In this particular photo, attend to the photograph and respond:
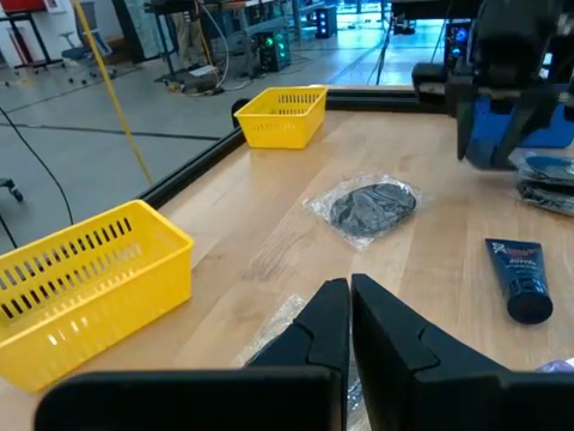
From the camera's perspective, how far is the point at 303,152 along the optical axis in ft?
1.87

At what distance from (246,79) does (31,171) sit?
211.4cm

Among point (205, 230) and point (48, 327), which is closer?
point (48, 327)

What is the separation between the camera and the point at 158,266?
290 mm

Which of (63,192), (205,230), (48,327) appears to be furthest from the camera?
(63,192)

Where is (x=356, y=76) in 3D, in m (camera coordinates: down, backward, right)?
(-1.147, -3.174, 0.580)

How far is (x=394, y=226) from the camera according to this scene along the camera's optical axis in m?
0.38

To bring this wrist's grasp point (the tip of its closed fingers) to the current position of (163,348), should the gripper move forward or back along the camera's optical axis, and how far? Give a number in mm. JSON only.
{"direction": "forward", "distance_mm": 179}

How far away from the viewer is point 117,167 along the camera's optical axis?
2767 mm

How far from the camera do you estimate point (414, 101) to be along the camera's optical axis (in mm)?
655

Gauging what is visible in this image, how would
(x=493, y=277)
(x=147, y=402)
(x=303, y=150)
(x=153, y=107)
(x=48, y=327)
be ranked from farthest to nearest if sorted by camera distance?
(x=153, y=107)
(x=303, y=150)
(x=493, y=277)
(x=48, y=327)
(x=147, y=402)

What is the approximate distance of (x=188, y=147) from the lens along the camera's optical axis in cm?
276.9

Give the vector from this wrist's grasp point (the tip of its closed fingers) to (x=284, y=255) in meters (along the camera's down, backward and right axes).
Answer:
(0.017, -0.257, -0.019)

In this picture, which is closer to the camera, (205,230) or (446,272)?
(446,272)

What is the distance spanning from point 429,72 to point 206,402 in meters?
0.42

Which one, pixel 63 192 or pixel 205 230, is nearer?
pixel 205 230

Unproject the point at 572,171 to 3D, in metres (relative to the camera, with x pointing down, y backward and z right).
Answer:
(-0.045, -0.379, 0.293)

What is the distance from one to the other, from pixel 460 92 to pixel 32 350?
0.40 m

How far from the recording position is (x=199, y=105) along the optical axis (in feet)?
11.65

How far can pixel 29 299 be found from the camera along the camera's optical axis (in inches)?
12.92

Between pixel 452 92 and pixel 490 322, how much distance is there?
22.1 cm

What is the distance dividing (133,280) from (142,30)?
201.56 inches

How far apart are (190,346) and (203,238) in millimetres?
144

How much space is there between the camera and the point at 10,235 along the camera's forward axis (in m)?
2.25

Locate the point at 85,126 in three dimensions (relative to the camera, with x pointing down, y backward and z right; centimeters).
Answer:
(-77.9, -348.6, -175.6)

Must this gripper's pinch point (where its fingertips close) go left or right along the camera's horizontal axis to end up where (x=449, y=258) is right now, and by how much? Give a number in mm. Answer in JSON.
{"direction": "right", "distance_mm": 125}

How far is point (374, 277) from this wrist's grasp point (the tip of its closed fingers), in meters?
0.22
